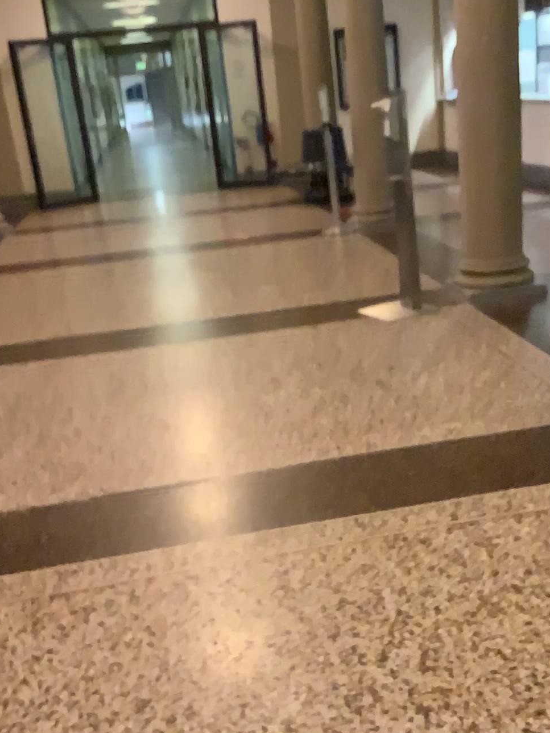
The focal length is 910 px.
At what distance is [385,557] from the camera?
2843 millimetres

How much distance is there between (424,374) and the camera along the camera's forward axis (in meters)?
4.45

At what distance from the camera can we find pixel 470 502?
3.13 metres

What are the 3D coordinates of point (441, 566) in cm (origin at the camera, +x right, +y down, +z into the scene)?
(51, 61, 275)

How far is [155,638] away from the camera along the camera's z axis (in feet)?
8.42

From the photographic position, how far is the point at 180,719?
222 centimetres

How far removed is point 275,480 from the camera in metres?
3.48

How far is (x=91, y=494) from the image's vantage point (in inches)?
140

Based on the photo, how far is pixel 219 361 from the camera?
5016mm

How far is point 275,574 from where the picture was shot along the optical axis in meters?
2.83
